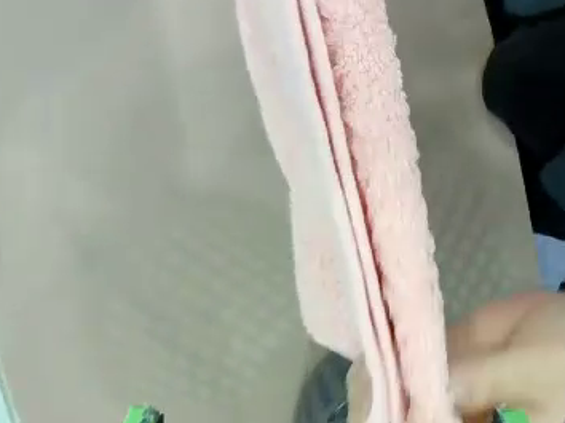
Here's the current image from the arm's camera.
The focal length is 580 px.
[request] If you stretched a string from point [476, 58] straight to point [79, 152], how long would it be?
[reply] 0.43m
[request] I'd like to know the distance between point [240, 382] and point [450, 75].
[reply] 0.39m
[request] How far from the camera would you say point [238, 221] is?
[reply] 0.57m
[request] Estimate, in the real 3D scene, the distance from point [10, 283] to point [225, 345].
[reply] 0.23m
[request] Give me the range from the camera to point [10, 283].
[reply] 0.55m
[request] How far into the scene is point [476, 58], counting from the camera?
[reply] 0.60m
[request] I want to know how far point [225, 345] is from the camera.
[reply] 0.57m
